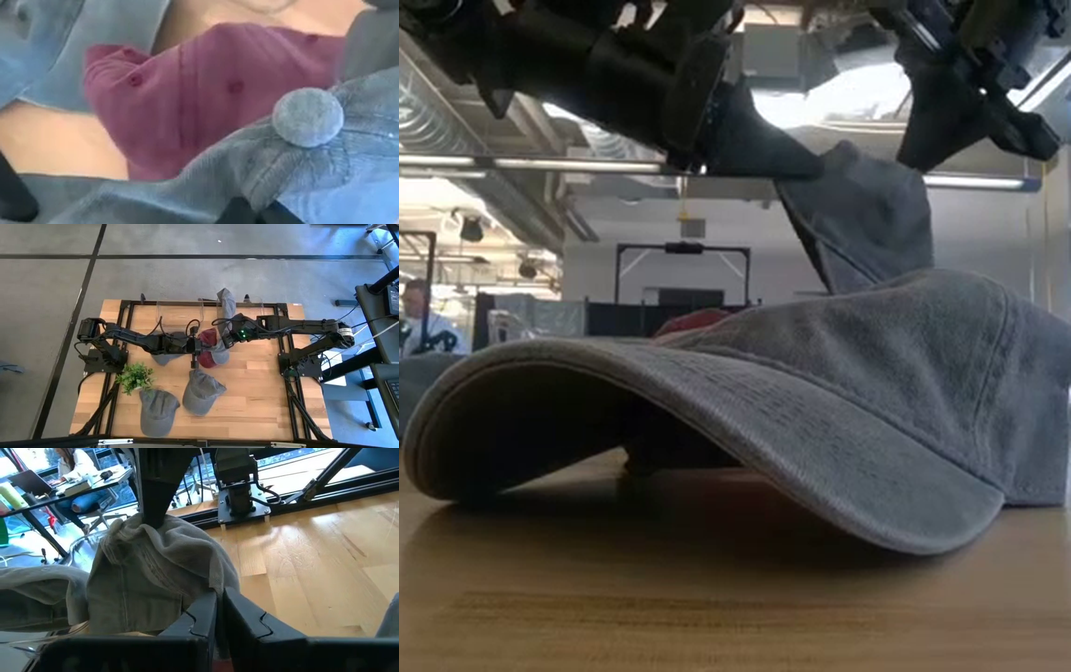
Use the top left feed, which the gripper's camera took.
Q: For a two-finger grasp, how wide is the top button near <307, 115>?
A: 2.0 cm
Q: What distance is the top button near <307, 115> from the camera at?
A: 11.2 cm
